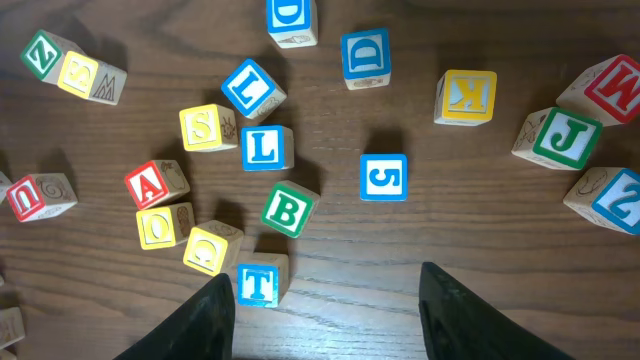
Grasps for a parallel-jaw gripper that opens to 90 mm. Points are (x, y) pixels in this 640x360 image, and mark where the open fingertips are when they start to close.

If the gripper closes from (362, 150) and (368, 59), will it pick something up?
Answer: No

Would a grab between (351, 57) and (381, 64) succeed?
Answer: No

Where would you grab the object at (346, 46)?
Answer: [[330, 70], [403, 60]]

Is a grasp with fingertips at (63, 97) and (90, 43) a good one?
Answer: Yes

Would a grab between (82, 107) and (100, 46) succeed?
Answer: Yes

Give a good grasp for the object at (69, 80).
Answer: [[71, 103], [96, 44]]

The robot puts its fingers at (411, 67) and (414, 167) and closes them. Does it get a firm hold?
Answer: No

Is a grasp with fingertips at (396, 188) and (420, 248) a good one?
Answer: No

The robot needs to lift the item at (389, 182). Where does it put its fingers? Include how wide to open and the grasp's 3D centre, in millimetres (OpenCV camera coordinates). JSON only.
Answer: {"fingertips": [[347, 175], [419, 176]], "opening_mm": 50, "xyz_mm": [47, -2, 233]}

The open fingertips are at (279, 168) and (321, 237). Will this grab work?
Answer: No

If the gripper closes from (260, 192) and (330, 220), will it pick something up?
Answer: Yes

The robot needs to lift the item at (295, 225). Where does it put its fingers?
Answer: [[264, 190], [326, 221]]

